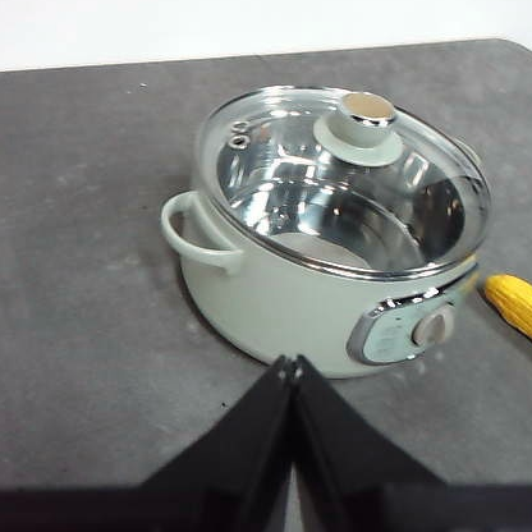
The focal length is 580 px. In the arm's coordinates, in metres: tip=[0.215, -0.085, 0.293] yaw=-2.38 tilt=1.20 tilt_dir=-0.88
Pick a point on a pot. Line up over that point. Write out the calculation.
Pot: at (294, 297)
Where the gripper would land: below the picture
Offset right in the picture ≈ 0.034 m
Offset up in the picture ≈ 0.196 m
Picture right, in the arm's axes = (cos(yaw), sin(yaw)) = (cos(-2.38), sin(-2.38)) = (-0.724, -0.690)
Picture up, in the arm's axes = (-sin(yaw), cos(yaw)) = (0.690, -0.724)
Move = offset right × picture right + offset up × picture up = 0.034 × (-0.724, -0.690) + 0.196 × (0.690, -0.724) = (0.111, -0.165) m
Target = tip + move = (0.215, -0.085) + (0.111, -0.165) = (0.326, -0.250) m
Length of the move = √(0.111² + (-0.165)²) = 0.199 m
Lined up before moving (within 0.02 m)? 0.199 ≥ 0.02, so no
